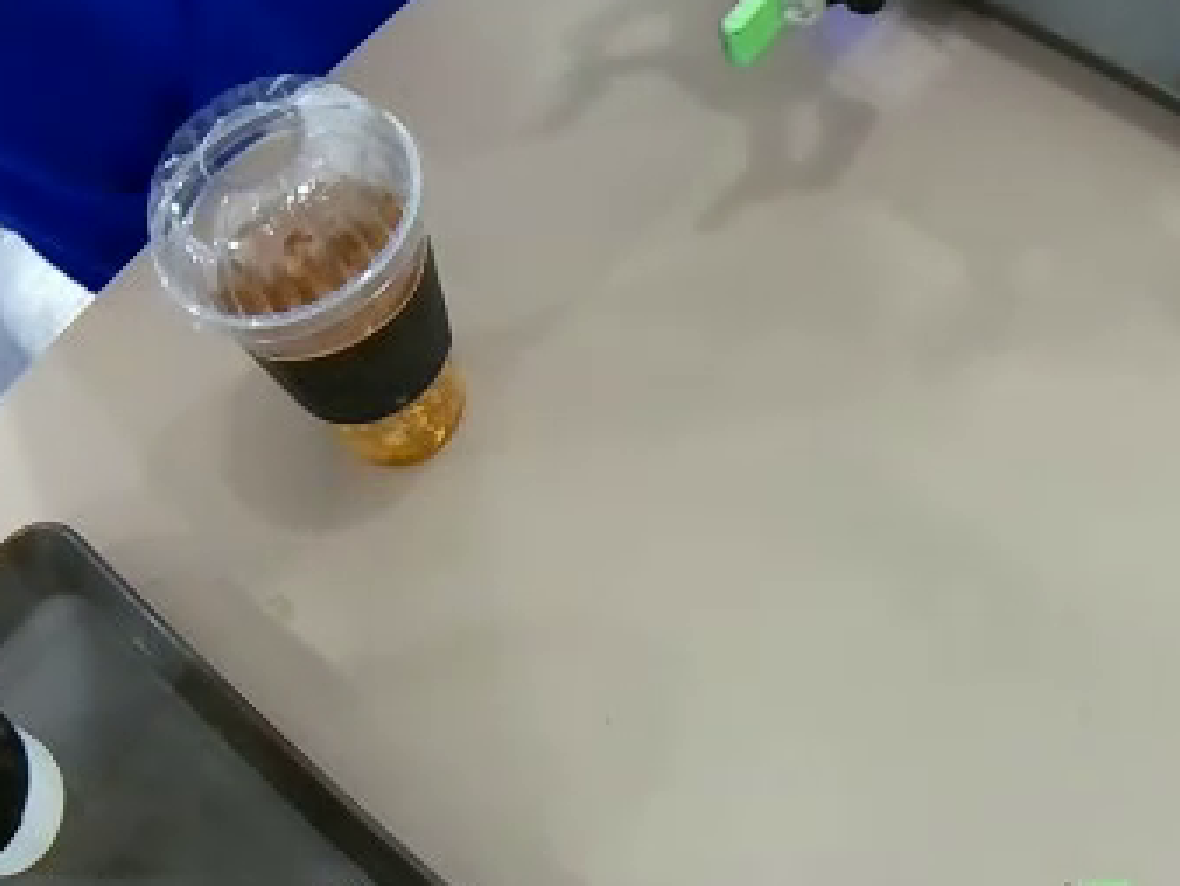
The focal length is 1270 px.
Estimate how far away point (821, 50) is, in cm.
58.1
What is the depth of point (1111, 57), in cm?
54.5
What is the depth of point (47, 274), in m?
1.63
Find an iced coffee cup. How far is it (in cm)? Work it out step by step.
Position in the image: (285, 190)
Opposite edges: (180, 303), (431, 253)
Apparent span = sqrt((431 - 180)**2 + (303 - 253)**2) = 256 px
Actual span ~ 8.3 cm
Depth = focal length * actual span / apparent span = 1270 * 8.3 / 256 = 41.2 cm
